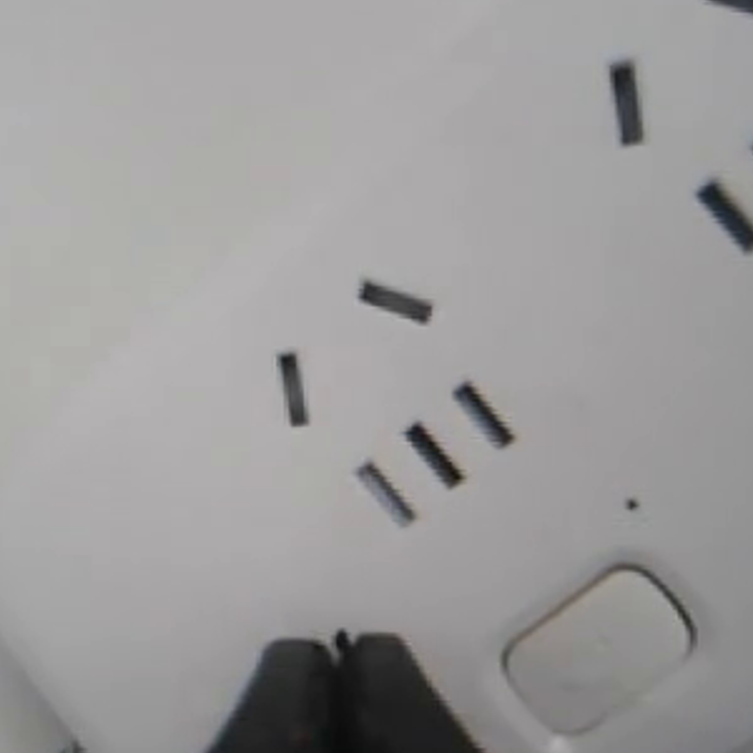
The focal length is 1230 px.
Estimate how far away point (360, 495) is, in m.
0.12
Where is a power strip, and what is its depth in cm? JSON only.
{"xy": [719, 342], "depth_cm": 11.1}
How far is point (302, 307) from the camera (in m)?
0.12
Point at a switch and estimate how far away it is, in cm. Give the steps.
Pixel: (618, 638)
Edges: (528, 705), (672, 599)
Apparent size = √((672 - 528)² + (705 - 599)²) = 179 px
Physical size ≈ 1.7 cm
Distance from the camera = focal length × physical size / apparent size = 1230 × 1.7 / 179 = 11.7 cm
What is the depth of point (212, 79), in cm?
14.3
